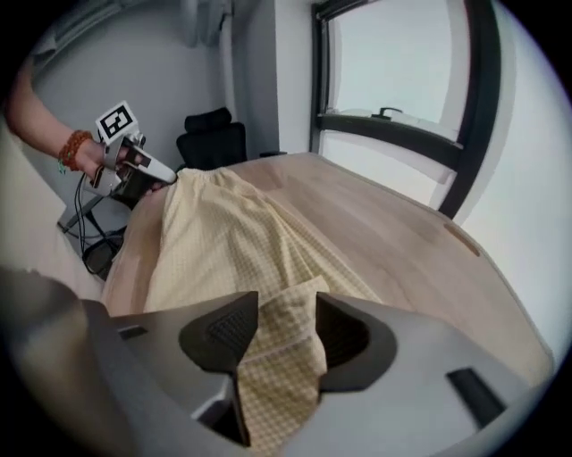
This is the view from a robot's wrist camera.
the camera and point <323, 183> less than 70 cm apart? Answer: yes
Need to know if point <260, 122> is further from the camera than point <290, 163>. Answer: yes
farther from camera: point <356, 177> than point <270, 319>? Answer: yes
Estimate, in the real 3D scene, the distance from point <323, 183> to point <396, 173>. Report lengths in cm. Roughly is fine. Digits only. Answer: 52
